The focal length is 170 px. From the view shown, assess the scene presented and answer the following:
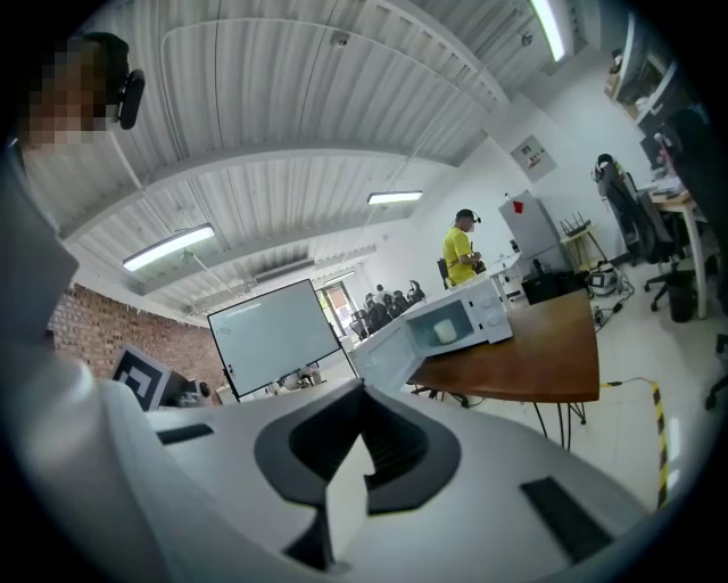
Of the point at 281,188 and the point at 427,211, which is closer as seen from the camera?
the point at 281,188

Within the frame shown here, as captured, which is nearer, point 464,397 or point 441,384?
point 441,384

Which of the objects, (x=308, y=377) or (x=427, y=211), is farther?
(x=427, y=211)

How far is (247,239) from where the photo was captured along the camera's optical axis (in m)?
2.41

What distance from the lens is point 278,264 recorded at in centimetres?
371.3

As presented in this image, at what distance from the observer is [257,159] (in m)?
1.20

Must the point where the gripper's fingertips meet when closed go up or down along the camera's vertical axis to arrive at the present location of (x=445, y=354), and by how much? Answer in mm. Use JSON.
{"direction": "down", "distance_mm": 250}

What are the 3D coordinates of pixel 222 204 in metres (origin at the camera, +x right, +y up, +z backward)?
(-1.686, 1.014, -1.584)

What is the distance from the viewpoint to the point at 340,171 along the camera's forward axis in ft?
6.78

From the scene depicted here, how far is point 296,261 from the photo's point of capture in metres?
3.98

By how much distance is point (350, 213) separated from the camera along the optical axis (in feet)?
10.38

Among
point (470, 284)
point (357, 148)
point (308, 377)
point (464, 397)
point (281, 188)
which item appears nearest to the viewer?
point (470, 284)

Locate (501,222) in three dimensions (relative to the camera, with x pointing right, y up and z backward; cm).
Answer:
(239.9, 116.4, -241.6)

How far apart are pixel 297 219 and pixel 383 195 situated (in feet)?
4.73

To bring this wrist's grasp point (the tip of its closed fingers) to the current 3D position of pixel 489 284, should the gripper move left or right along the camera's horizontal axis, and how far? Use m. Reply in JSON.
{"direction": "right", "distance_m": 0.453}

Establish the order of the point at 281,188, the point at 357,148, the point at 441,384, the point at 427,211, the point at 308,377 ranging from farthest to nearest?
1. the point at 427,211
2. the point at 308,377
3. the point at 281,188
4. the point at 357,148
5. the point at 441,384

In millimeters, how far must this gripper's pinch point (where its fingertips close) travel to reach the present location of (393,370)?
604

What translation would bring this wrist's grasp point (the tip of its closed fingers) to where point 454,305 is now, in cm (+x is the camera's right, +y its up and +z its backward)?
(38.5, -1.5, -55.8)

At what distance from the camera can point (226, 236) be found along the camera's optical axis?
6.847 ft

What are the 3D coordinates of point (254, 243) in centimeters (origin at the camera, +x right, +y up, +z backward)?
(-183.6, 77.6, -255.2)

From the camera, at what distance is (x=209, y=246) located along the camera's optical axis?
2.06 metres

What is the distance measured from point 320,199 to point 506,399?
289.1 centimetres

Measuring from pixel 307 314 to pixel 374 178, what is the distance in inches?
91.47

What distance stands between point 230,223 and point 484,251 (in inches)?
166.91

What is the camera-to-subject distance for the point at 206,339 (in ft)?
10.90

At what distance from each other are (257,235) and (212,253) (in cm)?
82.4

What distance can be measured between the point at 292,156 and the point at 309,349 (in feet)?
6.42
